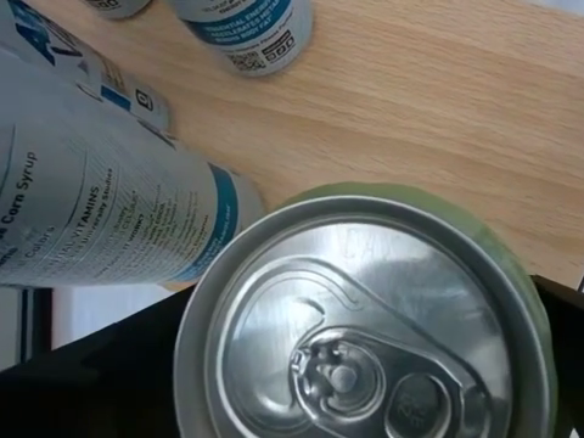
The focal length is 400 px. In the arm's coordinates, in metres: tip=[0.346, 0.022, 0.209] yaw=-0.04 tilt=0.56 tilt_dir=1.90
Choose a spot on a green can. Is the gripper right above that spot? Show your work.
Green can: pixel (361, 329)
Going straight down, the gripper lands at: (370, 291)
Offset right in the picture ~ 0.004 m
Offset up in the picture ~ -0.007 m
Picture right, in the arm's axes = (cos(yaw), sin(yaw)) = (cos(-0.04), sin(-0.04)) = (0.999, -0.040)
Picture up, in the arm's axes = (-sin(yaw), cos(yaw)) = (0.040, 0.999)
Move = offset right * picture right + offset up * picture up = 0.004 * (0.999, -0.040) + (-0.007) * (0.040, 0.999) = (0.004, -0.007) m
Goal = tip + move = (0.346, 0.022) + (0.004, -0.007) = (0.350, 0.015) m
Distance to move = sqrt(0.004**2 + (-0.007)**2) = 0.008 m
Lined up (within 0.02 m)? 0.008 < 0.02, so yes
